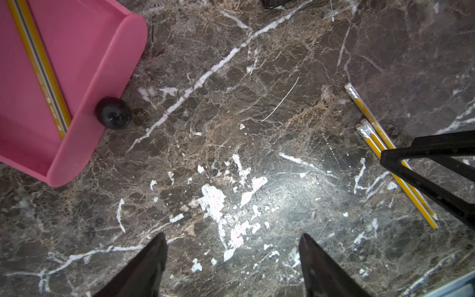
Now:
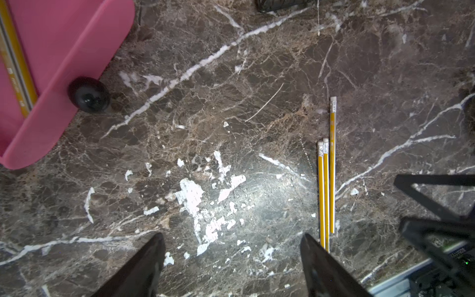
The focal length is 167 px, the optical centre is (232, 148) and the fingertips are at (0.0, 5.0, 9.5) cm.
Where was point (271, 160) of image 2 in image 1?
[293, 159]
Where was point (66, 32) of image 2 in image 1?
[90, 59]
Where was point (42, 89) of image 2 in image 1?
[74, 112]
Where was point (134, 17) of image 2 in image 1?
[147, 35]
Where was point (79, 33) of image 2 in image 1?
[101, 57]
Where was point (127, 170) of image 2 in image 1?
[151, 181]
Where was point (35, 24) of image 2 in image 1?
[65, 56]
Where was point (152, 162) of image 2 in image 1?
[174, 171]
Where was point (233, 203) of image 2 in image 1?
[256, 206]
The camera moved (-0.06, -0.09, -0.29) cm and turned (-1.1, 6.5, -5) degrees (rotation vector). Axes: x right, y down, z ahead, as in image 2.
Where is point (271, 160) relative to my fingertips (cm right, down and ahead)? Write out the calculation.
In image 1: (293, 159)
Lens distortion: small
Without the rotation = (293, 159) rotated by (1.1, -6.5, 5) degrees = (271, 160)
Parallax in x = 271 − 271 = 0 px, too small to triangulate
Depth by eye ≈ 22.6 cm
Right of the camera = (x − centre x) × depth ÷ focal length = (271 − 232) × 22.6 ÷ 167 = 5.3 cm
Down from the camera = (y − centre y) × depth ÷ focal length = (160 − 148) × 22.6 ÷ 167 = 1.6 cm
From the fingertips = (right, down, depth) − fingertips = (5.3, 1.6, 22.6) − (0.0, 5.0, 9.5) = (5.3, -3.4, 13.1) cm
Is that point where the fingertips would close? no
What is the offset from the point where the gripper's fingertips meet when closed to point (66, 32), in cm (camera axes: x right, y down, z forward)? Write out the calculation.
In image 1: (90, 59)
Lens distortion: small
Without the rotation = (90, 59) rotated by (1.1, -6.5, 5) degrees = (62, 30)
Parallax in x = 62 − 66 = -4 px, too small to triangulate
Depth by eye ≈ 16.1 cm
Right of the camera ≈ -16.1 cm
Down from the camera ≈ -10.5 cm
From the fingertips = (right, down, depth) − fingertips = (-16.1, -10.5, 16.1) − (0.0, 5.0, 9.5) = (-16.1, -15.5, 6.6) cm
Is that point where the fingertips would close? no
